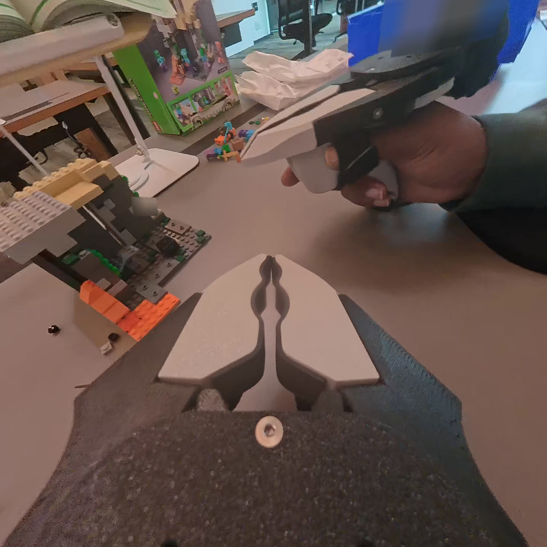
(1) Which is more close to camera, the spot at pixel (403,259) or the spot at pixel (101,113)?
Solution: It looks like the spot at pixel (403,259) is nearer.
(2) How far into the scene is the spot at pixel (91,73), counting from the camera, in centimetres?
Solution: I'd say 135.6 centimeters.
(3) i need the depth for the spot at pixel (466,196)
Answer in centimetres.
Solution: Roughly 19.4 centimeters.
(4) What's the distance to the spot at pixel (420,83) from the camera position, in centimetres?
Solution: Roughly 12.8 centimeters.
(5) From this vantage point, how far off is the spot at pixel (130,107), in centimetres?
Solution: 120.8 centimeters, roughly.
